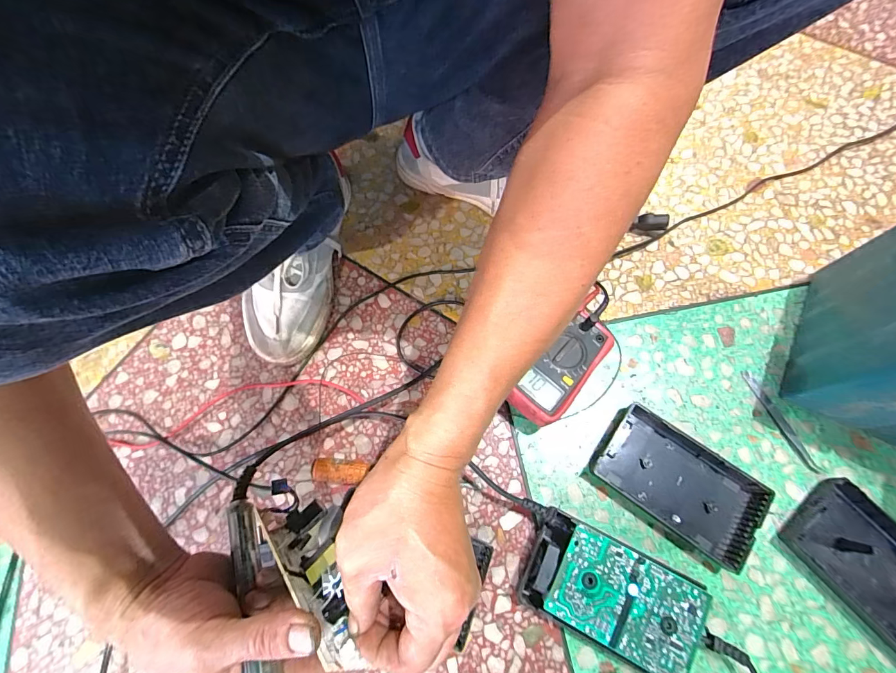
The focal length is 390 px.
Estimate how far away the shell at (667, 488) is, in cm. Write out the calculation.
Opposite edges: (601, 437), (755, 538)
Physical span parallel to the image plane ≈ 18.5 cm
Span in the image = √((755 - 601)² + (538 - 437)²) = 184 px
Distance from the camera = focal length · physical span / span in the image = 390 · 18.5 / 184 = 39.2 cm
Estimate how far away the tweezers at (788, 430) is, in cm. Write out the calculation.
Opposite edges: (743, 372), (818, 475)
Physical span parallel to the image plane ≈ 13.7 cm
Span in the image = √((818 - 743)² + (475 - 372)²) = 127 px
Distance from the camera = focal length · physical span / span in the image = 390 · 13.7 / 127 = 42.1 cm
